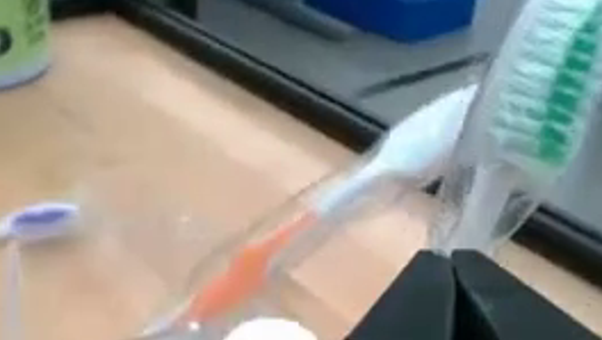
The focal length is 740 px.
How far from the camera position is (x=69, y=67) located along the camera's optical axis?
0.541m

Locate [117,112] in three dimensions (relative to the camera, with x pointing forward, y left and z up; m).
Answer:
(0.482, 0.115, 0.037)

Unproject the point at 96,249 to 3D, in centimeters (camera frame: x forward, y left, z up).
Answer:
(35.7, 9.5, -3.7)

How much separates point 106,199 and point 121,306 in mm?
86

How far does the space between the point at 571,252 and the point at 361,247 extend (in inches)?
4.16

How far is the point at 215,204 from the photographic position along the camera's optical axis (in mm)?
399

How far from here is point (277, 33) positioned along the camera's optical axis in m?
3.069

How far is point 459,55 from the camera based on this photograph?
117.62 inches

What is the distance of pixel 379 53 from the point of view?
9.664 ft

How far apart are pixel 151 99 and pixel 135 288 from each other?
0.199m

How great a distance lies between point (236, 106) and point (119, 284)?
195 mm

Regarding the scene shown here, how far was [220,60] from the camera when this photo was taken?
1.802 ft

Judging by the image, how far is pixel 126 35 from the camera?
60.3cm

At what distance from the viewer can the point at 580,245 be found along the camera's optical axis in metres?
0.355

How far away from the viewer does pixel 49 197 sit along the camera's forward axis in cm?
39.3

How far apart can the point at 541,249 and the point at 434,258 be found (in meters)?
0.293

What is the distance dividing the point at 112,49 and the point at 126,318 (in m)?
0.309

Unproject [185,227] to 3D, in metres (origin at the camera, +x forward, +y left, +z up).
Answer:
(0.378, 0.057, -0.028)
